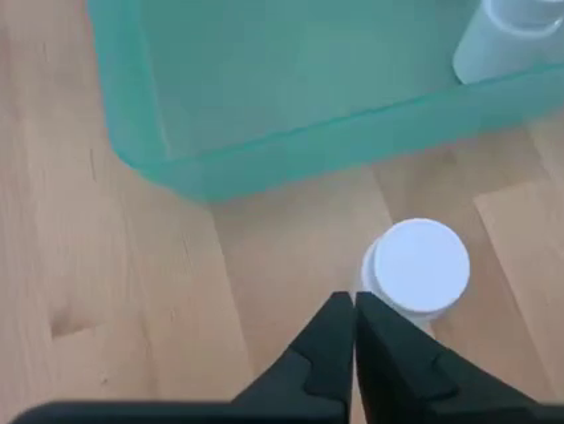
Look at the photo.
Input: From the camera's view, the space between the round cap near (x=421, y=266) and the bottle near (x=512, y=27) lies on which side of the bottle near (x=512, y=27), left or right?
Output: left
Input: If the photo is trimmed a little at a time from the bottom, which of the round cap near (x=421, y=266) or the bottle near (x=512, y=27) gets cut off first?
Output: the round cap
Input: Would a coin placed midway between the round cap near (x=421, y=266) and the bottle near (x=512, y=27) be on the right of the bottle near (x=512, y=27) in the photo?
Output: no
